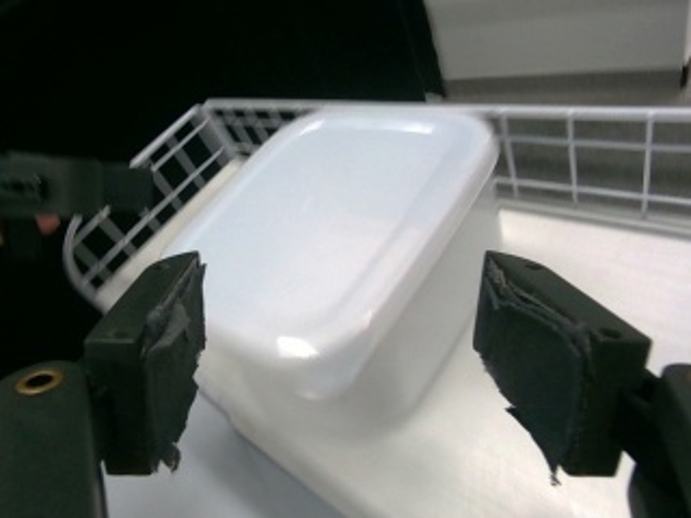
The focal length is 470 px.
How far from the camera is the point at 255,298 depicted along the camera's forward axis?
0.313 m

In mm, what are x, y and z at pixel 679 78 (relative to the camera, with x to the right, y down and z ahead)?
(885, -482, 1335)

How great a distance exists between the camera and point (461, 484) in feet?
1.100

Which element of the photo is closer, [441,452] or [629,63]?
[441,452]

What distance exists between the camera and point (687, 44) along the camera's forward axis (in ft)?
4.243

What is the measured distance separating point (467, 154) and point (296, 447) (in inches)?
10.75

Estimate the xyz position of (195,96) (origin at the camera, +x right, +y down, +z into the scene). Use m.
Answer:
(-0.244, -0.264, 0.740)

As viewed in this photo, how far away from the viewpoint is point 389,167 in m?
0.359

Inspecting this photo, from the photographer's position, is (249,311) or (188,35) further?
(188,35)

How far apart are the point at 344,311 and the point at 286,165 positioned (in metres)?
0.178

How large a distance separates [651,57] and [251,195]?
4.581 ft

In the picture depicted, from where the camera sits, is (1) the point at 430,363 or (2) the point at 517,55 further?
(2) the point at 517,55

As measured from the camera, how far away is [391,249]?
0.305 m

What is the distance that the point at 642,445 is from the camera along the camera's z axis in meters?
0.067

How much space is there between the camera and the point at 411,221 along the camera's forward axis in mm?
316

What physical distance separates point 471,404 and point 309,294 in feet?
0.536

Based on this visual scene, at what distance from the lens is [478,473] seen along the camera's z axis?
1.102 feet
